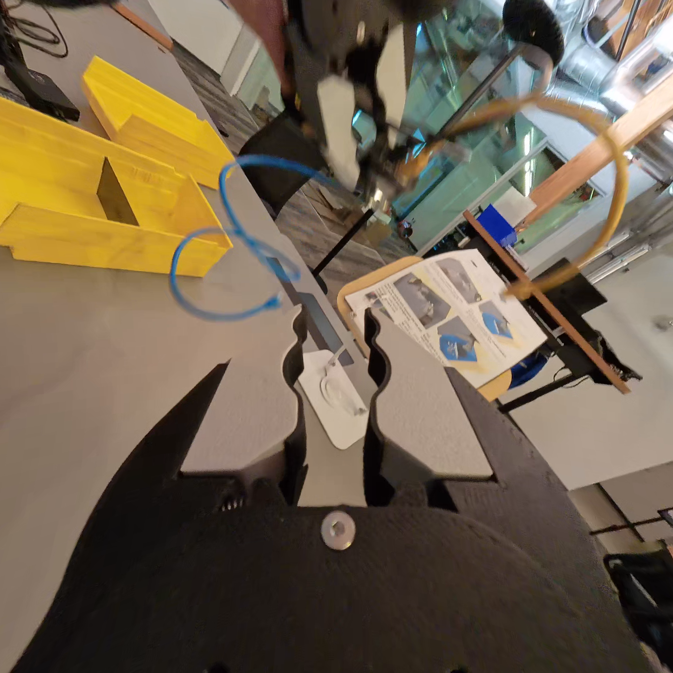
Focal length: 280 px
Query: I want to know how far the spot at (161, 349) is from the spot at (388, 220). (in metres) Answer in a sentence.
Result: The distance from the spot at (161, 349) to the spot at (388, 220) is 4.343 metres.
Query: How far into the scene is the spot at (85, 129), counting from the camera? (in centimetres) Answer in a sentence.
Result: The estimated depth of the spot at (85, 129) from the camera is 63.2 centimetres.
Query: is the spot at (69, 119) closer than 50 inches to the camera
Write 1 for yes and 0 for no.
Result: 1
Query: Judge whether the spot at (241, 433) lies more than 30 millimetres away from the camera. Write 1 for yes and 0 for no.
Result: 1
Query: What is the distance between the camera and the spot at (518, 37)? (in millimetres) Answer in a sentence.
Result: The camera sees the spot at (518, 37) at a depth of 1475 millimetres.
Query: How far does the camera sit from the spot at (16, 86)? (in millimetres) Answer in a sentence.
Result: The z-distance from the camera to the spot at (16, 86) is 559 millimetres.
